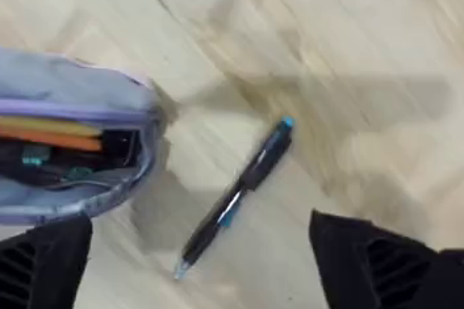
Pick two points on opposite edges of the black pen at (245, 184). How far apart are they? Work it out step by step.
Real span ≈ 14.6 cm
Endpoints: (175, 276), (292, 124)
Span in the image = √((292 - 175)² + (276 - 124)²) = 192 px
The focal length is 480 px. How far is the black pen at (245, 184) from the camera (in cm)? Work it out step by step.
Depth = focal length · real span / span in the image = 480 · 14.6 / 192 = 36.5 cm
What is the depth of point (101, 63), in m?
0.343
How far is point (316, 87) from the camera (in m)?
0.341
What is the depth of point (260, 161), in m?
0.346
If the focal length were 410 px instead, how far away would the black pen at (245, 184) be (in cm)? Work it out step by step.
Depth = focal length · real span / span in the image = 410 · 14.6 / 192 = 31.2 cm
